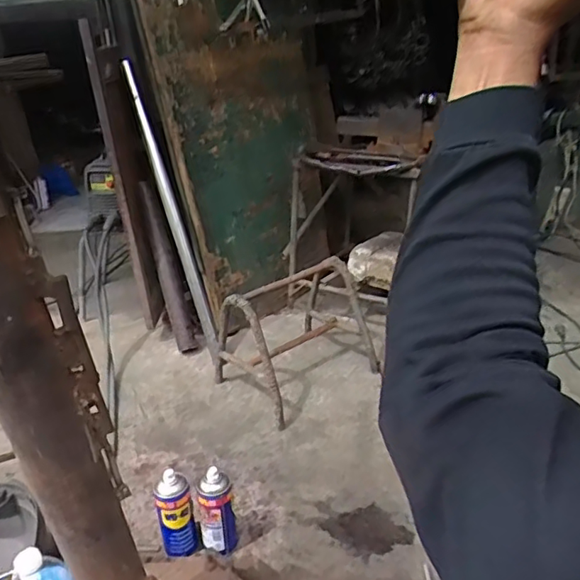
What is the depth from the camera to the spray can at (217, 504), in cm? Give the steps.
Opposite edges: (211, 465), (222, 554)
True span across the line of sight ~ 16.8 cm
Span in the image = sqrt((222 - 211)**2 + (554 - 465)**2) = 90 px
Focal length ~ 540 px
Distance = focal length * true span / span in the image = 540 * 16.8 / 90 = 100.8 cm
